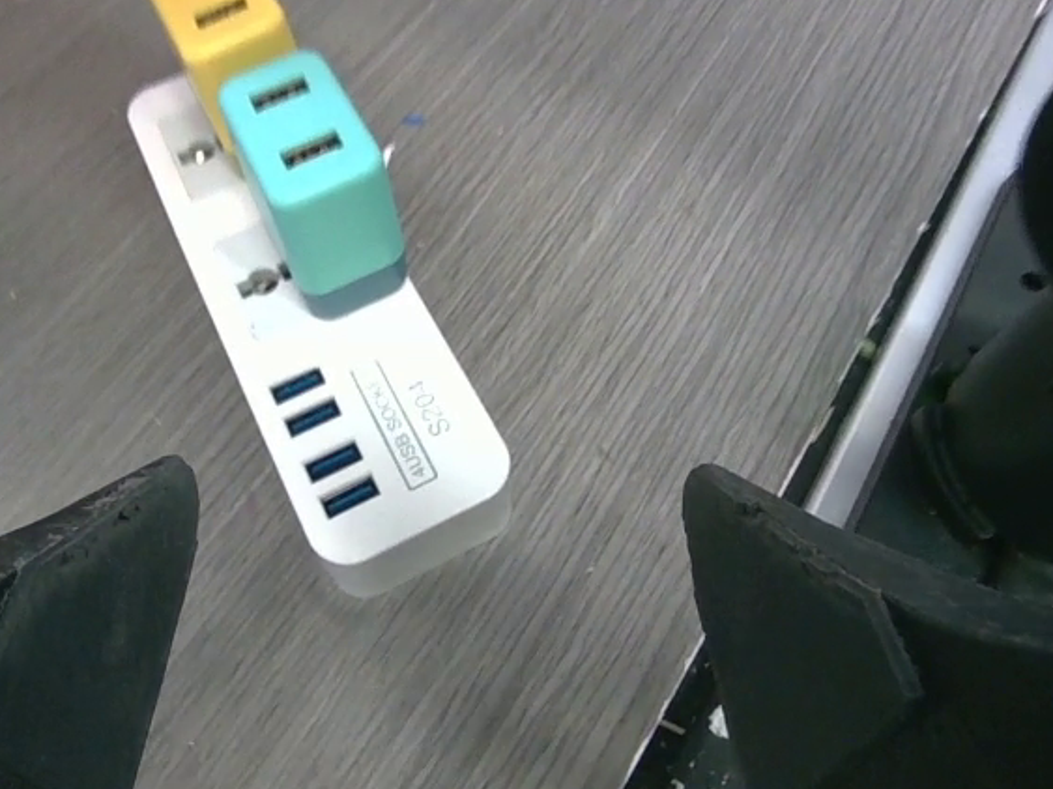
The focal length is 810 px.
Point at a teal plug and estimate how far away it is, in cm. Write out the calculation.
Pixel: (311, 159)
Edges: (265, 64), (375, 296)
Apparent span = √((375 - 265)² + (296 - 64)²) = 257 px
Physical span ≈ 5.6 cm
Distance = focal length · physical span / apparent span = 810 · 5.6 / 257 = 17.6 cm
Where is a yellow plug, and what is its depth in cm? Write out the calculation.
Pixel: (217, 6)
Edges: (179, 59), (282, 9)
Apparent span = √((282 - 179)² + (59 - 9)²) = 114 px
Physical span ≈ 2.6 cm
Distance = focal length · physical span / apparent span = 810 · 2.6 / 114 = 18.5 cm
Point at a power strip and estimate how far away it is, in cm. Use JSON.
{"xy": [378, 430], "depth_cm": 18.4}
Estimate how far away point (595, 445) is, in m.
0.214
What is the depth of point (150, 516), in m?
0.126
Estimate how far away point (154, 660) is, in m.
0.127
